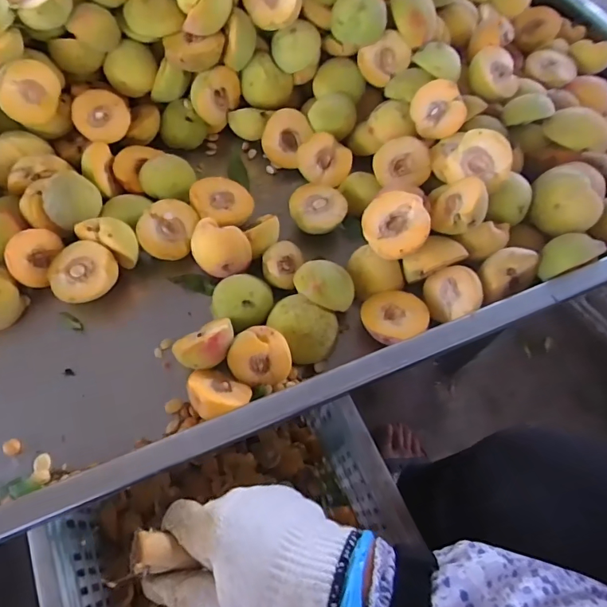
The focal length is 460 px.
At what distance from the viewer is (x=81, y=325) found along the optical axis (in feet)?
1.419

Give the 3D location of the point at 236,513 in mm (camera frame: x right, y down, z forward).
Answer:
(-44, 137, 302)

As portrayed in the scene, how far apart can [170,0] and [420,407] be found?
72.6cm

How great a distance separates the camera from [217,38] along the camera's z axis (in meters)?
0.485

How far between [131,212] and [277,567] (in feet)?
1.137

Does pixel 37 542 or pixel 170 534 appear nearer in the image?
pixel 170 534

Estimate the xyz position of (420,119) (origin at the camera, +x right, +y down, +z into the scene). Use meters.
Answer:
(0.128, -0.203, 0.503)

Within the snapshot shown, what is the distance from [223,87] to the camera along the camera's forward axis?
514 mm

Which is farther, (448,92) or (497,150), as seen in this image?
(448,92)

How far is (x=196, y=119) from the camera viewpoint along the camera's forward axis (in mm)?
524

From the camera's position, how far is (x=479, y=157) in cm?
44.6

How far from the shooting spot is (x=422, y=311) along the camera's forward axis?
43.3 centimetres

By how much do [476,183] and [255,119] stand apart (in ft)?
0.858

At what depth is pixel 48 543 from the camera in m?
0.457

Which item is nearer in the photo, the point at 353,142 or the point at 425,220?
the point at 425,220

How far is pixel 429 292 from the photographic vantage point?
1.506ft

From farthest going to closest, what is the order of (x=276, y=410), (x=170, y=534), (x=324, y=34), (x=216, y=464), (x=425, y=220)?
(x=216, y=464), (x=324, y=34), (x=425, y=220), (x=276, y=410), (x=170, y=534)

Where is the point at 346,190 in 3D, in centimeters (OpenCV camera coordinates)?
(4.8, -12.6, 51.1)

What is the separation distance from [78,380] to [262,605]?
25.0cm

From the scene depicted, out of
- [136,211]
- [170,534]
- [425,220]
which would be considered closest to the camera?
[170,534]

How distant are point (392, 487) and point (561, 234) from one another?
314mm

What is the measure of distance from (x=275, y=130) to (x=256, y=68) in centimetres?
7.2

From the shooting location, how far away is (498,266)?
1.439ft
